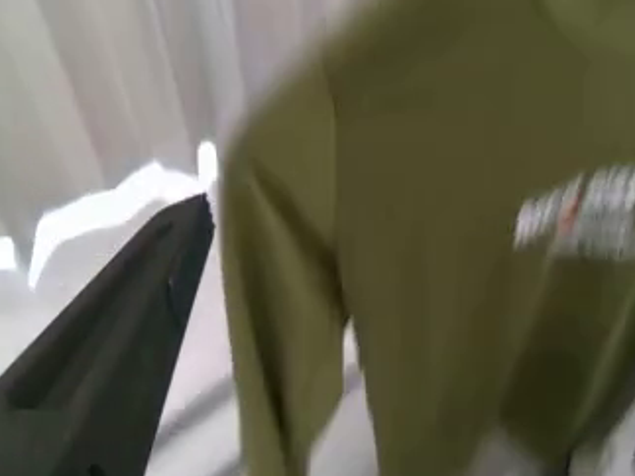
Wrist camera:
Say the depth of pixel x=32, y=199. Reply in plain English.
It's about 1.49 m away.
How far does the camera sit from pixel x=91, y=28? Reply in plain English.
I'd say 1.35 m.
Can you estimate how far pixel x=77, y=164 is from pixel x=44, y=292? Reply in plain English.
0.30 m or so.
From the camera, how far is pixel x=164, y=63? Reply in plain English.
Approximately 1.48 m.
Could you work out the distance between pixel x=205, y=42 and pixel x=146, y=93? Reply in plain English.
I'd say 0.18 m.
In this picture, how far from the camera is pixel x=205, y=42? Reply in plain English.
1.53 m or so.
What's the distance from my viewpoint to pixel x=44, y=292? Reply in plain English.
Looks like 1.43 m.
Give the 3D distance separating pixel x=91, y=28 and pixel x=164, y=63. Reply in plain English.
About 0.18 m, straight-line.
